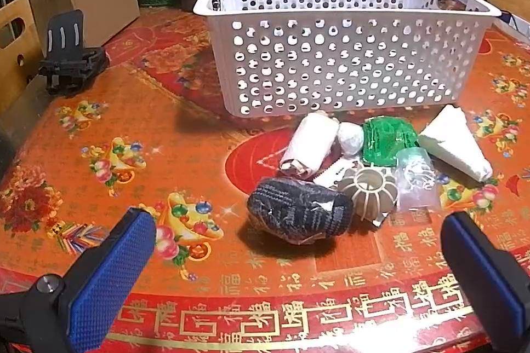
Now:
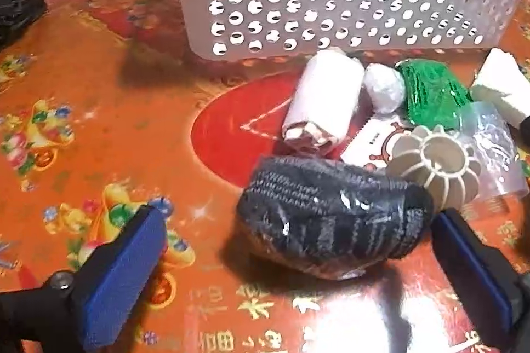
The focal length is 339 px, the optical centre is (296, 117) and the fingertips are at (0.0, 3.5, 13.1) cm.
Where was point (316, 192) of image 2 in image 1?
[287, 194]
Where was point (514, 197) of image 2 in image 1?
[436, 213]
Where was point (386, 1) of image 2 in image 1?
[356, 77]
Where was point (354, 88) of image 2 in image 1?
[329, 139]
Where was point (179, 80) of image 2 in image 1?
[217, 130]
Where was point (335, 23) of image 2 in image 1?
[321, 93]
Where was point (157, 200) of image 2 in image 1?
[202, 202]
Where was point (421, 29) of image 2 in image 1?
[387, 94]
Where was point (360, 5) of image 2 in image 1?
[337, 81]
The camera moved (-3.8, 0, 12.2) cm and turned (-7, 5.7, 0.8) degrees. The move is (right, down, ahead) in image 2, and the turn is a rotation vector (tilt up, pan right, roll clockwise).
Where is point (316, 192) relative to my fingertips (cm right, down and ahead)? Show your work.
Match in image 1: (287, 194)
Lens distortion: small
Corrected for the turn = (287, 194) rotated by (7, -5.7, -0.8) degrees = (254, 152)
Shift in x = 254 - 316 = -62 px
Pixels from centre = 254 - 296 = -42 px
Depth = (focal length * move right - pixels from centre * move ahead) / shift = (339 * (-3.8) - (-42) * 12.2) / (-62) = (-1288.2 - (-512.4)) / (-62) = -775.8 / (-62) = 12.5 cm
Right of the camera = (x - centre x) * depth / focal length = (316 - 296) * 12.5 / 339 = 0.7 cm
Down from the camera = (y - centre y) * depth / focal length = (192 - 117) * 12.5 / 339 = 2.8 cm
From the fingertips = (right, down, depth) - fingertips = (0.7, 2.8, 12.5) - (0.0, 3.5, 13.1) = (0.7, -0.7, -0.6) cm
If I closed now, would that point be between the fingertips? yes
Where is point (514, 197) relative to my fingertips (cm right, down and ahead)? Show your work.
Match in image 1: (436, 213)
Lens distortion: too large to triangulate
Depth ~ 17.5 cm
Right of the camera ~ 13.6 cm
Down from the camera ~ 5.0 cm
From the fingertips = (right, down, depth) - fingertips = (13.6, 5.0, 17.5) - (0.0, 3.5, 13.1) = (13.6, 1.5, 4.4) cm
If I closed now, would that point be between the fingertips? no
